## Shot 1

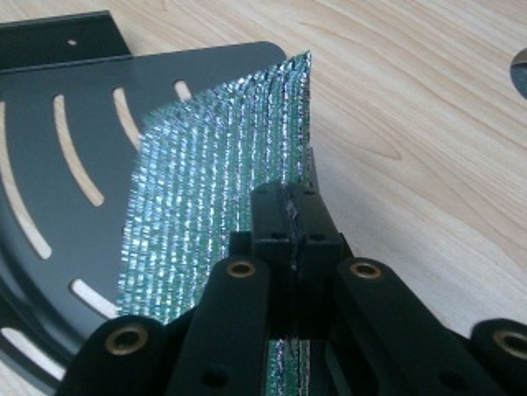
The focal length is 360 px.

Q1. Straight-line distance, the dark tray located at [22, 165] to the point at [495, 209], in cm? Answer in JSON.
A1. {"estimate_cm": 27.4}

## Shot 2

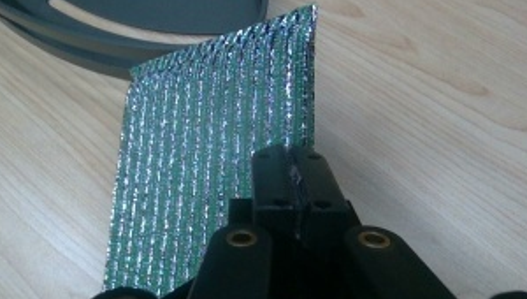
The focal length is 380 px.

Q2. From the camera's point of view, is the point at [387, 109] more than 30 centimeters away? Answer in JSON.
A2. {"estimate": false}

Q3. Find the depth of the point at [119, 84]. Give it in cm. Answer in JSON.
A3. {"estimate_cm": 21.9}

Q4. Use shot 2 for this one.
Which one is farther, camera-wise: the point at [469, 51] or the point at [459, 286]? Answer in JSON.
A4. {"estimate": "point at [469, 51]"}

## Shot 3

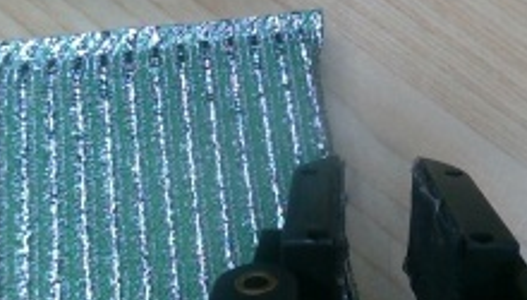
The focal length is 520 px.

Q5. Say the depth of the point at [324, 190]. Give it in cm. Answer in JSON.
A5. {"estimate_cm": 8.7}

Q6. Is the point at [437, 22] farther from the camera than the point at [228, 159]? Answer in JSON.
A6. {"estimate": true}

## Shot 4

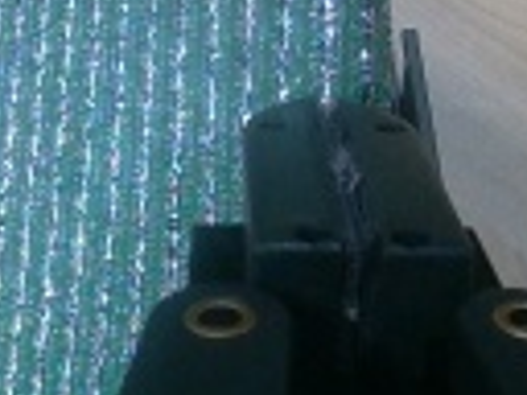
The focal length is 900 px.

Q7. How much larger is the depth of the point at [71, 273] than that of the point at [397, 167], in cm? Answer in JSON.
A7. {"estimate_cm": 6.7}

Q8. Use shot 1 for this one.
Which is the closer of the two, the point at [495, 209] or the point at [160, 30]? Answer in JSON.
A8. {"estimate": "point at [495, 209]"}

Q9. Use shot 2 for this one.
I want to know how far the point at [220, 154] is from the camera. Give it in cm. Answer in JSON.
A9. {"estimate_cm": 14.3}

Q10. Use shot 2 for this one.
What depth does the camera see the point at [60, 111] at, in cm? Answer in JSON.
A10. {"estimate_cm": 21.4}

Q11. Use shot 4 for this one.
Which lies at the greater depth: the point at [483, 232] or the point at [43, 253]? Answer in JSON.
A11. {"estimate": "point at [483, 232]"}

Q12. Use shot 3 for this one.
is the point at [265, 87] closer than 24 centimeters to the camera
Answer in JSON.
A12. {"estimate": true}

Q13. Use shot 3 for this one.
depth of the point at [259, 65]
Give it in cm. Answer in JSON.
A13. {"estimate_cm": 13.6}

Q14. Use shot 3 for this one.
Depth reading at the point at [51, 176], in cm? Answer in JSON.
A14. {"estimate_cm": 12.7}

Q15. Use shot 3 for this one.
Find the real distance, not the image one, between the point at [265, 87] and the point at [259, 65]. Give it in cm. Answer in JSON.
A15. {"estimate_cm": 0.7}

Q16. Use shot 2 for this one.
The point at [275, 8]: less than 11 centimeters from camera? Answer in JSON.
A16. {"estimate": false}

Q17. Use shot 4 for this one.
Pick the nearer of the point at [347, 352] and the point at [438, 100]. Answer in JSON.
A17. {"estimate": "point at [347, 352]"}

